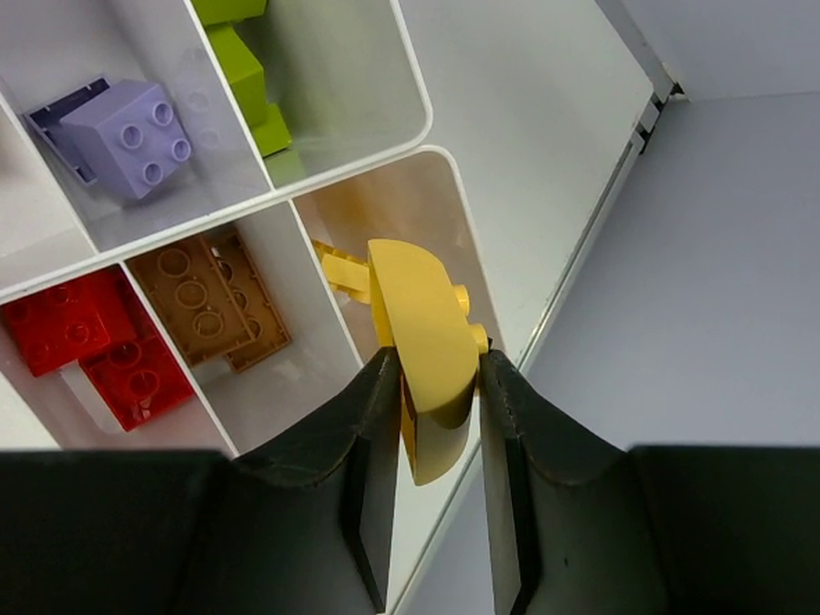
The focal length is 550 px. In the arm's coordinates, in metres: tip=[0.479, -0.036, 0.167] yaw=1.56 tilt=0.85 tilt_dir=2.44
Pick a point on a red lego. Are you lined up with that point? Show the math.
Red lego: pixel (65, 322)
Going straight down, the gripper lands at: (278, 276)
Offset right in the image ≈ -0.083 m
Offset up in the image ≈ -0.004 m
Image right, in the arm's axes = (cos(yaw), sin(yaw)) = (cos(1.56), sin(1.56)) = (0.011, 1.000)
Image up, in the arm's axes = (-sin(yaw), cos(yaw)) = (-1.000, 0.011)
Move = offset right * image right + offset up * image up = -0.083 * (0.011, 1.000) + (-0.004) * (-1.000, 0.011) = (0.003, -0.083) m
Target = tip + move = (0.479, -0.036) + (0.003, -0.083) = (0.482, -0.119) m
Length of the move = sqrt(0.003^2 + (-0.083)^2) = 0.083 m
Lined up (within 0.02 m)? 0.083 >= 0.02, so no
